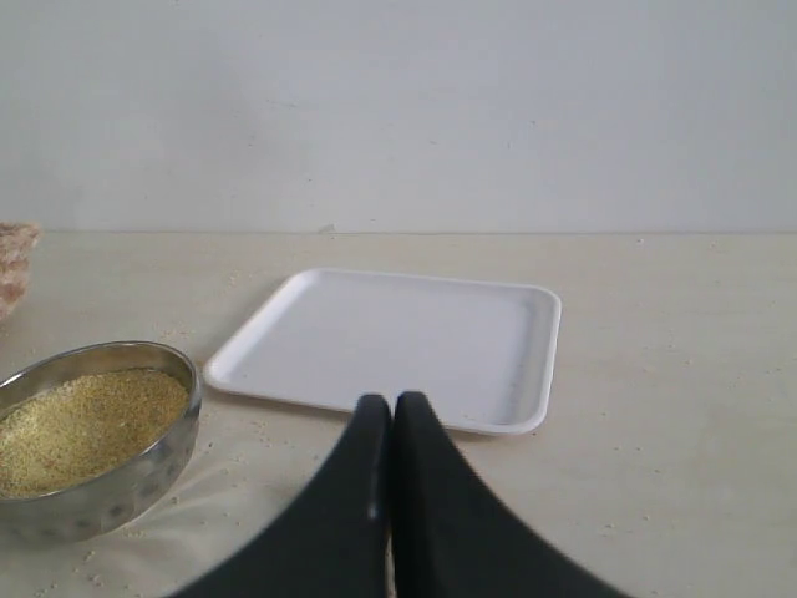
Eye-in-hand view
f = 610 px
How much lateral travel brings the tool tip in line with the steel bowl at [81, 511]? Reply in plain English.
I need to move sideways to line up with the steel bowl at [81, 511], and the move is 157mm left.
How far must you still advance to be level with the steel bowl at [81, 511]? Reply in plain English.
The fingertips would come level with the steel bowl at [81, 511] after a forward move of 153mm.
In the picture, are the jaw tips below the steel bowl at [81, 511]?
No.
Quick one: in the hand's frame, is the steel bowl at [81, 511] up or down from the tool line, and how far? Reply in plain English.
Measured in the wrist cam image, the steel bowl at [81, 511]'s vertical distance from the end effector's aim line is 151mm down.
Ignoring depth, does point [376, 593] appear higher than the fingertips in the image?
No.
